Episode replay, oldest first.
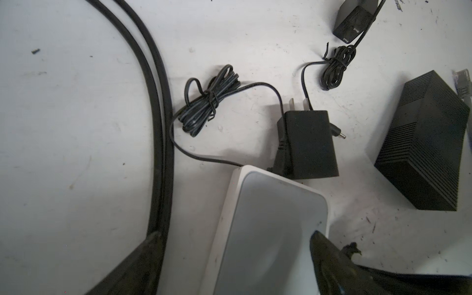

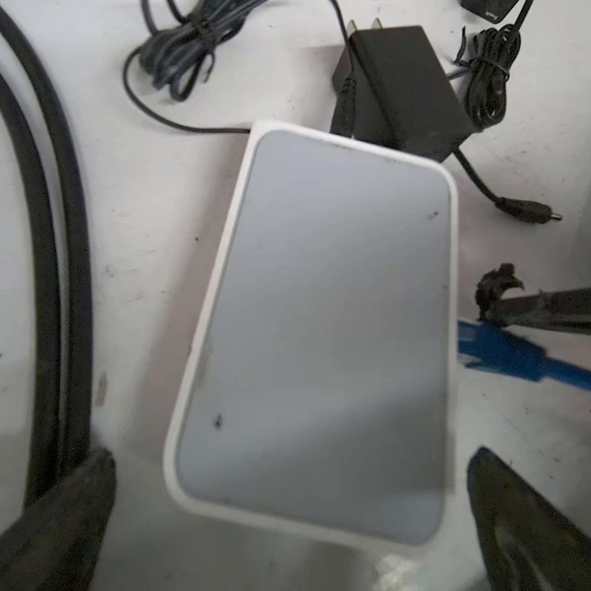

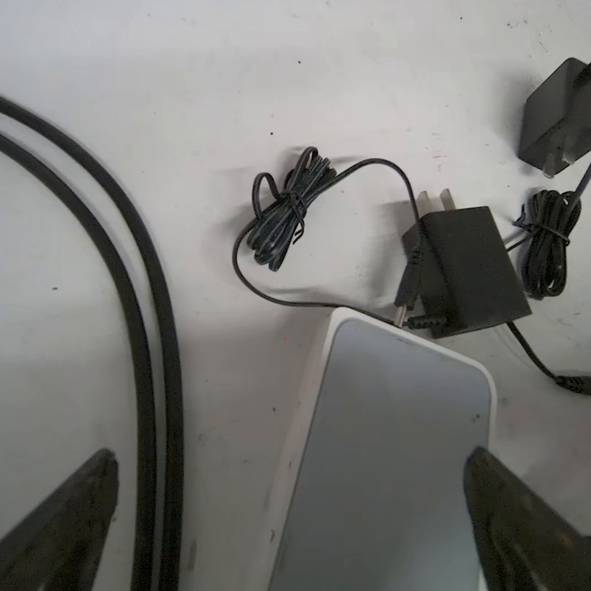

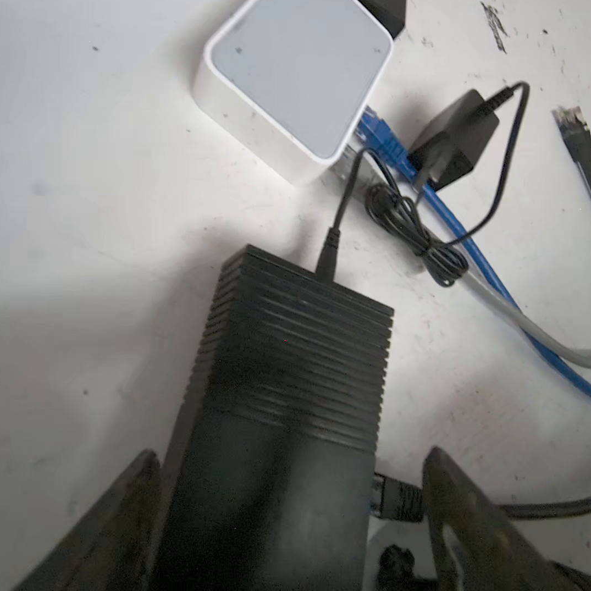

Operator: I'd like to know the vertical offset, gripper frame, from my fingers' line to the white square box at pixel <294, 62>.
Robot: 85 mm up
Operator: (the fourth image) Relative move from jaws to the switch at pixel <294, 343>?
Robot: 3 mm right, 6 mm up, 38 mm forward
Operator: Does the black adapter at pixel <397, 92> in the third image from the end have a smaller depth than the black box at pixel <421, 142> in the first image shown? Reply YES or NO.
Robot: YES
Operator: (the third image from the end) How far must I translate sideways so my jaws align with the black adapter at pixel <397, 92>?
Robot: 42 mm right
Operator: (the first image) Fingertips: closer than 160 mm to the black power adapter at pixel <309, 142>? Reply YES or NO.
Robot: YES
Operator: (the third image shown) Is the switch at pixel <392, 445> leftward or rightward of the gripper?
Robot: right
